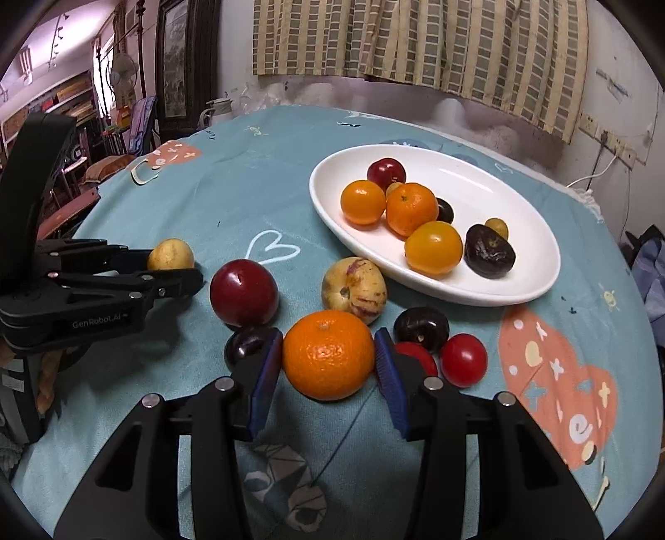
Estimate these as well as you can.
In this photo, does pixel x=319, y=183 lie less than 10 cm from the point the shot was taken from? no
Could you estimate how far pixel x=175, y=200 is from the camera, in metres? 0.25
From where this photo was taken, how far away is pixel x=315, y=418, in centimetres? 11
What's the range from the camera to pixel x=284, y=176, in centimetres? 29
